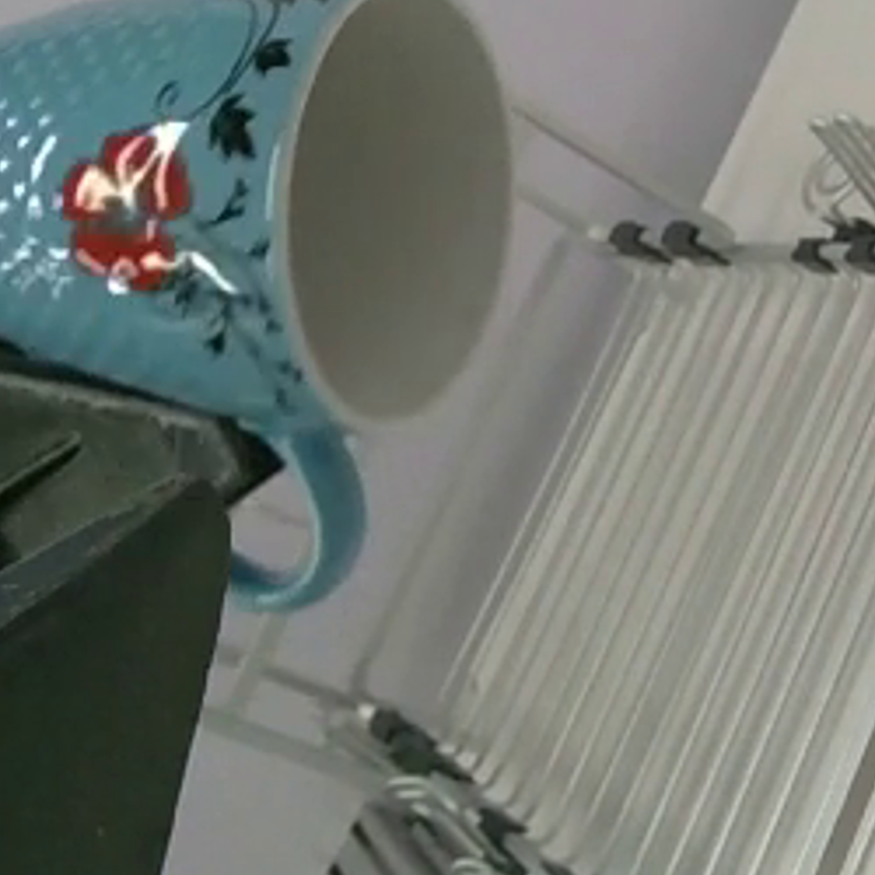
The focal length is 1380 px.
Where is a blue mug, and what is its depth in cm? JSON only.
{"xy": [222, 197], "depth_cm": 20.8}
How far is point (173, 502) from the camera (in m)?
0.132
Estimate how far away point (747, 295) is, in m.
0.792
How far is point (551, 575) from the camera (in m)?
0.826
